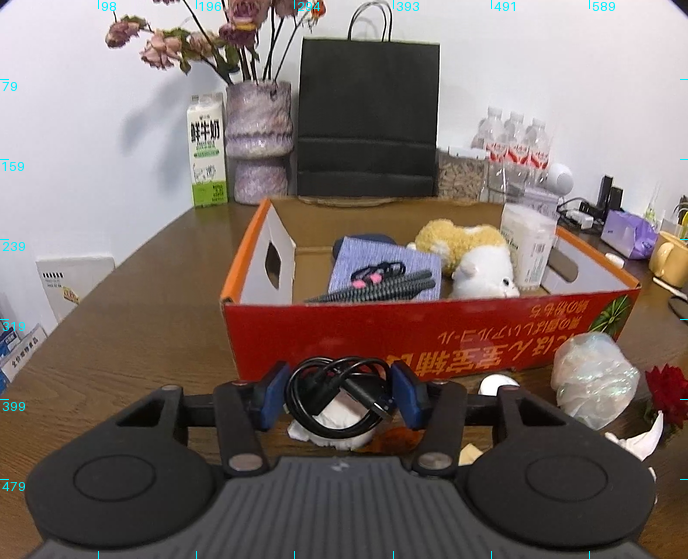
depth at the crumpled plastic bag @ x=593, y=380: 14 centimetres
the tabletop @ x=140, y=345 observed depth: 23 centimetres
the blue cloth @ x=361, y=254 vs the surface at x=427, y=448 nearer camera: the surface at x=427, y=448
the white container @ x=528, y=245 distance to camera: 30 centimetres
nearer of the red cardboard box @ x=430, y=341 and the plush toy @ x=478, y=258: the red cardboard box
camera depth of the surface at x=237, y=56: 48 centimetres
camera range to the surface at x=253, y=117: 52 centimetres
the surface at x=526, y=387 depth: 20 centimetres
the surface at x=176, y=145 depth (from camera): 65 centimetres
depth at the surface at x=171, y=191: 70 centimetres
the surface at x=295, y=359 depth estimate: 18 centimetres
